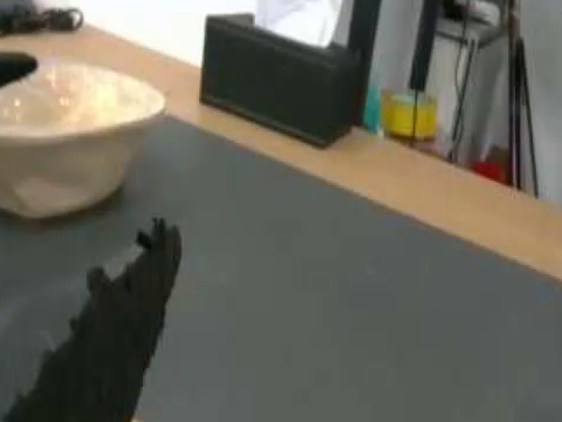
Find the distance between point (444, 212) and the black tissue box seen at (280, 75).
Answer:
~0.27 m
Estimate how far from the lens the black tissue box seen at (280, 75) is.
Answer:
~0.79 m
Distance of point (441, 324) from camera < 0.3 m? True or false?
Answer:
False
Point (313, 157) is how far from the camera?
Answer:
~0.75 m
